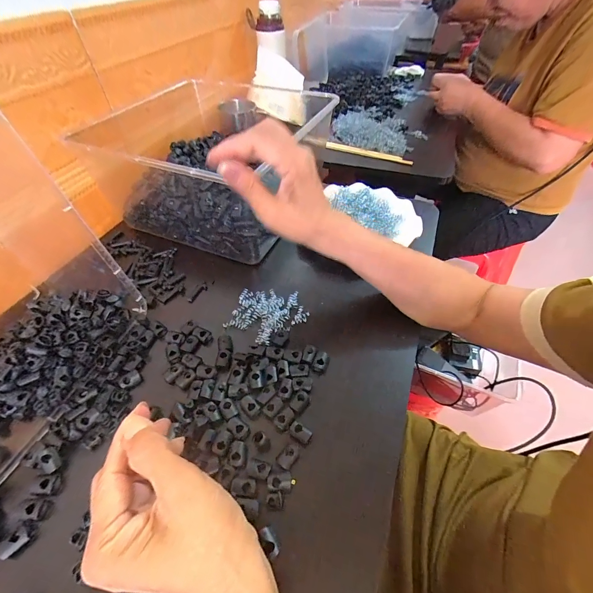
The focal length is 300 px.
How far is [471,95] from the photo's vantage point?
27.73 inches

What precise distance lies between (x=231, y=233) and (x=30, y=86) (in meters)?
0.291

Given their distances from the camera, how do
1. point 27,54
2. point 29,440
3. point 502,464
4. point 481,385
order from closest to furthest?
point 29,440, point 27,54, point 502,464, point 481,385

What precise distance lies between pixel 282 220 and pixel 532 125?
2.185 feet

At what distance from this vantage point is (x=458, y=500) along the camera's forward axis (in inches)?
15.62

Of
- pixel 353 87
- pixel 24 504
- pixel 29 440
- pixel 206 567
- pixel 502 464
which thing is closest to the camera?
pixel 206 567

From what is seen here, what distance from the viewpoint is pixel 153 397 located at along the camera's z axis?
0.312 metres

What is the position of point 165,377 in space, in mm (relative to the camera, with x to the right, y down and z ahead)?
(-139, 86, 323)

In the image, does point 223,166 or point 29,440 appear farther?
point 29,440

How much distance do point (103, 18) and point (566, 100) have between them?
787mm

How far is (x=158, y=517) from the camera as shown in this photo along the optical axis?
0.170m

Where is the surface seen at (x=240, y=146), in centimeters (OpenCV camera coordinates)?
(-4.7, -12.5, 25.4)

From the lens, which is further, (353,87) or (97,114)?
(353,87)

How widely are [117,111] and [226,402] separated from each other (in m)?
0.471

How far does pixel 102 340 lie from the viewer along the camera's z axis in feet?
1.113

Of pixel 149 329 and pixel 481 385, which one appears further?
pixel 481 385

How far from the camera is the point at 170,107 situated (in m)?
0.550

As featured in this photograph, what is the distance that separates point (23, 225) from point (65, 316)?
0.117 meters

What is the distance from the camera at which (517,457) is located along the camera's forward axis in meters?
0.429

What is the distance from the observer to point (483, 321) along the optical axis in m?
0.343

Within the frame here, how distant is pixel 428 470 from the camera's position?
441mm

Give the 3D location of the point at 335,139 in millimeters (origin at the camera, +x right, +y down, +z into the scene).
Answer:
(89, -362, 700)

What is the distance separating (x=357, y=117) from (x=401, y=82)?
412 millimetres
